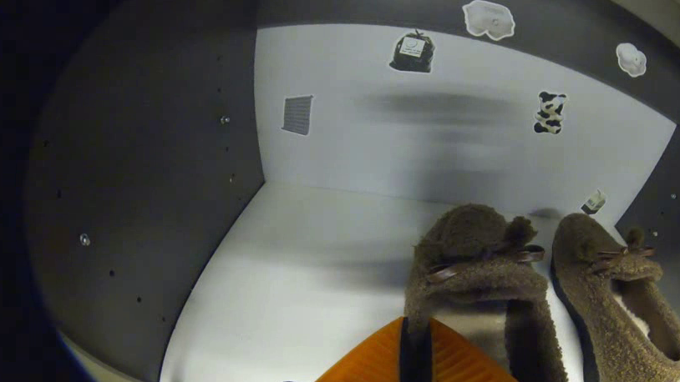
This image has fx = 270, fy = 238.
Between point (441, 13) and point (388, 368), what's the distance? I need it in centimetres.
24.6 cm or so.

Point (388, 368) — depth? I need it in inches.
I'd say 3.1 in.

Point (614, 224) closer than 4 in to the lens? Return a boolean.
False

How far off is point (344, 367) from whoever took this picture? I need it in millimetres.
Depth: 80 mm.

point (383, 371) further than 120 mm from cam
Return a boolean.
False

